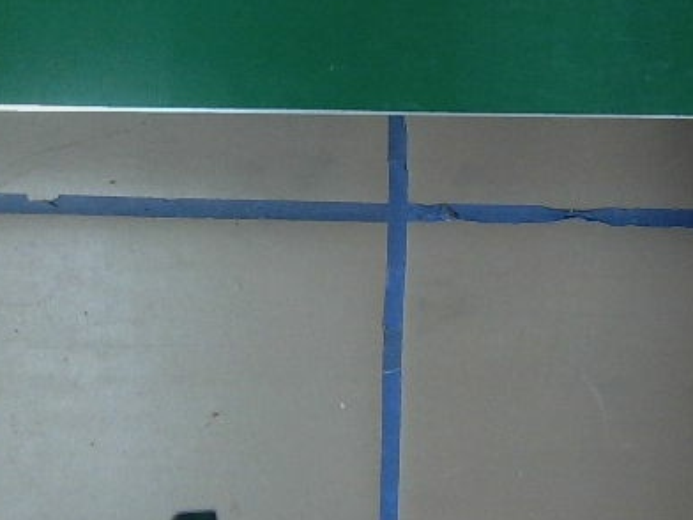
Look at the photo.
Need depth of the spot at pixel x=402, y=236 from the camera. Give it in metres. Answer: about 0.429 metres
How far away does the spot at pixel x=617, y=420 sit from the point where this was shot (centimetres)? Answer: about 43.8 centimetres
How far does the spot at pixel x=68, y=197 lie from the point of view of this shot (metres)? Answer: about 0.434 metres
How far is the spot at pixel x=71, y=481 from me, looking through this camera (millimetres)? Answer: about 457 millimetres
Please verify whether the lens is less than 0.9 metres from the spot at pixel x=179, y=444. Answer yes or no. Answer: yes
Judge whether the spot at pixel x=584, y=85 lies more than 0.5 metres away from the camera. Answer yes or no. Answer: no
